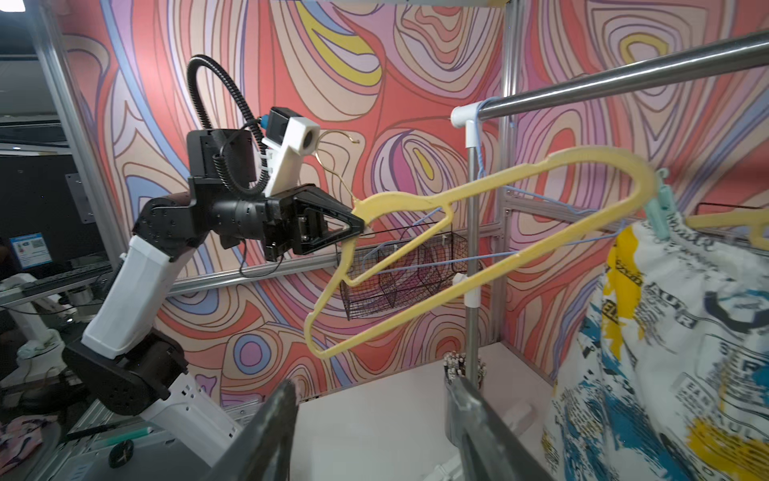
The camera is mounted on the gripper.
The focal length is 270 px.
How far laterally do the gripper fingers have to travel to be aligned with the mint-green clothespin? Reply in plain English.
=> The lateral shift required before the jaws line up with the mint-green clothespin is 0.317 metres to the right.
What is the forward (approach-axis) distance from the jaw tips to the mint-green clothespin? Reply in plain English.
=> The axial distance from the jaws to the mint-green clothespin is 0.220 metres.
